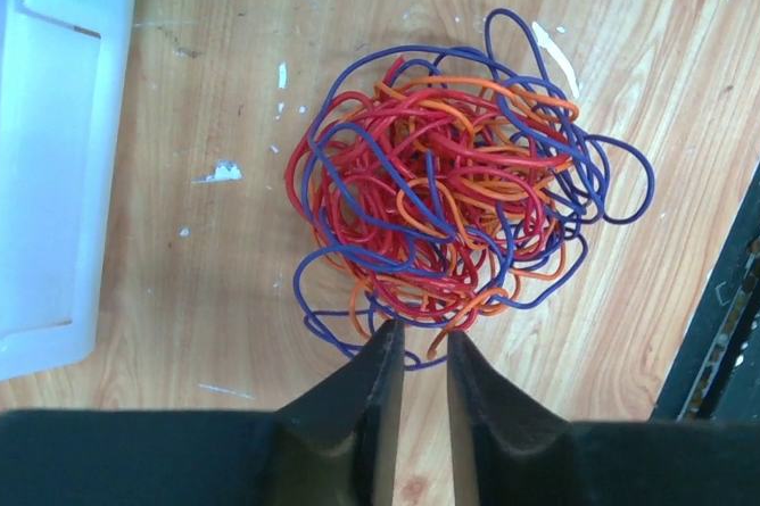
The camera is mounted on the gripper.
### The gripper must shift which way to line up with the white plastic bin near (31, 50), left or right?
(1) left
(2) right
1

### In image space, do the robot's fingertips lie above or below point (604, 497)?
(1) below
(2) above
2

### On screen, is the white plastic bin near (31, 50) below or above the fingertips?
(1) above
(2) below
1

